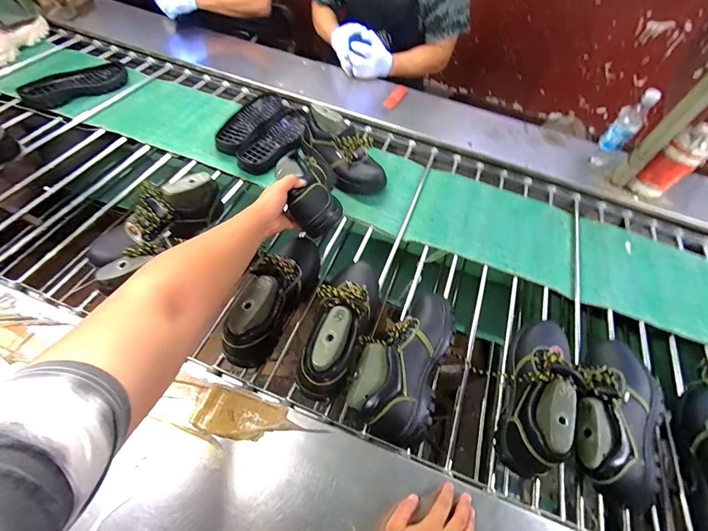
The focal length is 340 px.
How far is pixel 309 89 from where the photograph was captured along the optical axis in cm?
123.4

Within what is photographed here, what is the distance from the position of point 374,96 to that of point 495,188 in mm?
614

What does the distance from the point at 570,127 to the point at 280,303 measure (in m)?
1.624

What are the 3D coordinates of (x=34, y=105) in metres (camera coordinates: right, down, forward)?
(-0.905, -0.452, 0.953)

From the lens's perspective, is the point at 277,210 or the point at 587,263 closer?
the point at 277,210

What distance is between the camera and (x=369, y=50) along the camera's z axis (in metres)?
1.144

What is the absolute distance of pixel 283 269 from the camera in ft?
1.899

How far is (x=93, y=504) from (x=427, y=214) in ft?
2.687

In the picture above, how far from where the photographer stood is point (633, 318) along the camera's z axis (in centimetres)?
77.0

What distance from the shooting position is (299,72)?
1226 mm

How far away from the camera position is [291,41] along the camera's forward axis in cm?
228.6

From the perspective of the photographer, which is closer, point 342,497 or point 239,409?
point 342,497

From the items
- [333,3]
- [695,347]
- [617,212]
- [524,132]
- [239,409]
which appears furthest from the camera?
[333,3]

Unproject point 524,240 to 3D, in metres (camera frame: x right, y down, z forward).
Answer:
(0.433, -0.064, 0.854)

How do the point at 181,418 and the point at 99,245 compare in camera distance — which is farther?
the point at 99,245

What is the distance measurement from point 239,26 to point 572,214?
1532 mm

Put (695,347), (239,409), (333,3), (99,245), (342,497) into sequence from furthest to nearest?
(333,3) > (695,347) > (99,245) > (239,409) > (342,497)

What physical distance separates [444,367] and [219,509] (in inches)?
32.66

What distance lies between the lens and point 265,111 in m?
1.069

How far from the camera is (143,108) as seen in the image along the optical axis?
40.03 inches

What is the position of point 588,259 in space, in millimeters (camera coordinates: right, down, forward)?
(598, -14, 856)

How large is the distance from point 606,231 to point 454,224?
438mm

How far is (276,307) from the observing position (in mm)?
567
